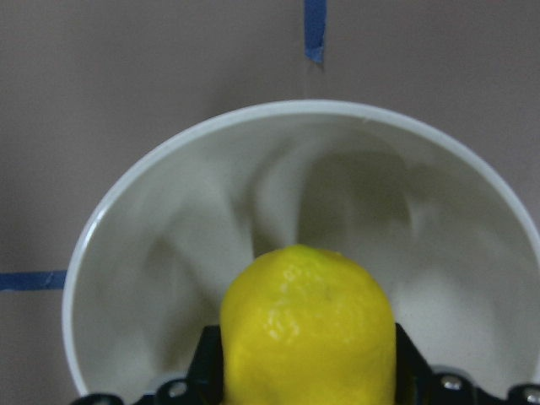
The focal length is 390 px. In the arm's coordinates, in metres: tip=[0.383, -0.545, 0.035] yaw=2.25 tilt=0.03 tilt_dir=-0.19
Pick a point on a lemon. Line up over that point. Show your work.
Lemon: at (308, 326)
Spot straight below the gripper: (300, 343)
Error right in the picture ~ 0.001 m
Error up in the picture ~ 0.021 m
Picture right, in the arm's axes = (cos(yaw), sin(yaw)) = (cos(2.25), sin(2.25)) = (-0.628, 0.778)
Picture up, in the arm's axes = (-sin(yaw), cos(yaw)) = (-0.778, -0.628)
Move = error right * picture right + error up * picture up = 0.001 * (-0.628, 0.778) + 0.021 * (-0.778, -0.628) = (-0.017, -0.012) m
Goal = tip + move = (0.383, -0.545) + (-0.017, -0.012) = (0.366, -0.557) m
Distance to move = sqrt((-0.017)**2 + (-0.012)**2) = 0.021 m
Lined up before the move (within 0.02 m)? 0.021 >= 0.02, so no
